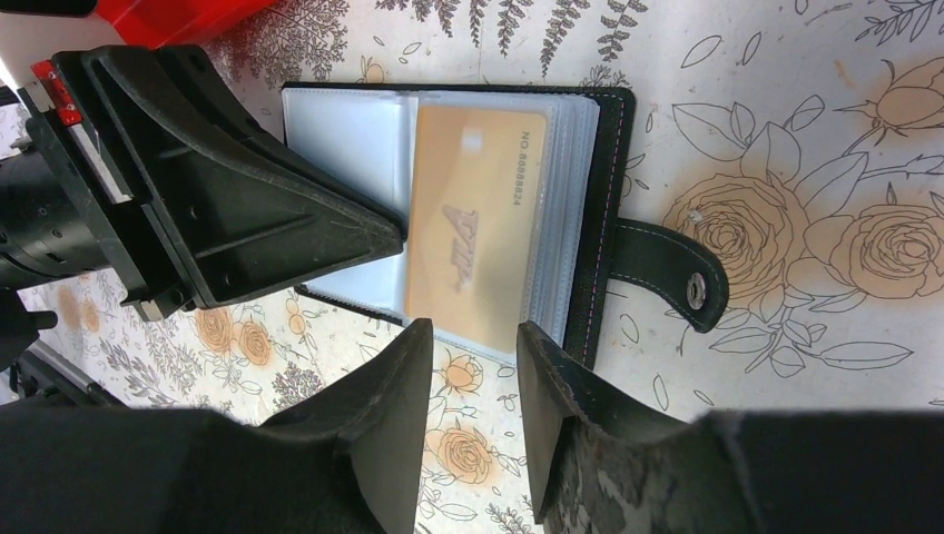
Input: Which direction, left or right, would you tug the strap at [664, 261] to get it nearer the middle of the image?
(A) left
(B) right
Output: A
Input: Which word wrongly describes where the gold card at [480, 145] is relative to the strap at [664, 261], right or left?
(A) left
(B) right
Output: B
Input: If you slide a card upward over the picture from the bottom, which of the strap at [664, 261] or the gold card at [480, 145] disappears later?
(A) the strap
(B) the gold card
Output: B
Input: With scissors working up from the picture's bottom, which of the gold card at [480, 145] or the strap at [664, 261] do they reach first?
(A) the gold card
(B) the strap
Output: B
